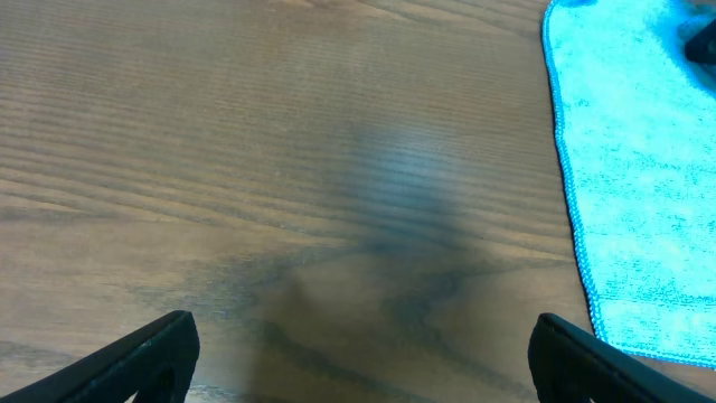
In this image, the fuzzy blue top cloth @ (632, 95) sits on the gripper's right.
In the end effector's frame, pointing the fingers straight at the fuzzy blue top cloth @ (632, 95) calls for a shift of 20.1 cm right and 2.6 cm up.
